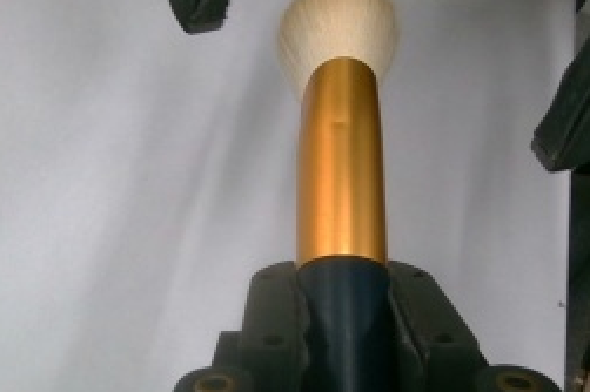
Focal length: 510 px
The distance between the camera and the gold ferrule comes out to 3.4 in.
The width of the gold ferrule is 0.6 in.
